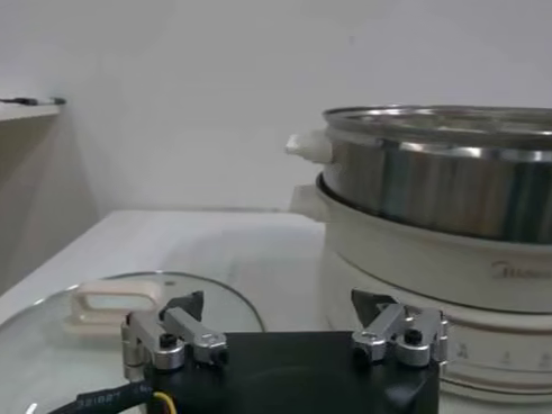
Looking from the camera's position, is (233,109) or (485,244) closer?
(485,244)

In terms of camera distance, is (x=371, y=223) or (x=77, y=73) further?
(x=77, y=73)

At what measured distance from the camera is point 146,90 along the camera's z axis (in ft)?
2.269

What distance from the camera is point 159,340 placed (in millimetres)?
156

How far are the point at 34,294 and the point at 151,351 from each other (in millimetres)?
390

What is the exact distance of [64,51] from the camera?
2.211ft

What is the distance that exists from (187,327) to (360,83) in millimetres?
610

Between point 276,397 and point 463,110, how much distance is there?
1.504ft

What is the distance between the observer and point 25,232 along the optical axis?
78.8cm

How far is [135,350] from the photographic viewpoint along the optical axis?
0.557 feet

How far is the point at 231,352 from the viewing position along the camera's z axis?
159 millimetres

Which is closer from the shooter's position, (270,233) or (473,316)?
(473,316)

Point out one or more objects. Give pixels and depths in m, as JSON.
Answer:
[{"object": "steamer", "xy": [458, 213], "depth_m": 0.258}]

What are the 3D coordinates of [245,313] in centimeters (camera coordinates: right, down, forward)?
(-3.5, 12.1, 41.9)

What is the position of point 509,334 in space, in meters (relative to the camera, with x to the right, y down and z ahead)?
(0.171, 0.093, 0.275)

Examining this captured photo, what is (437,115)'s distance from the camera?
1.570ft

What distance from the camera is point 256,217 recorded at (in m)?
0.722

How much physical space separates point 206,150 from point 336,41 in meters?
0.310
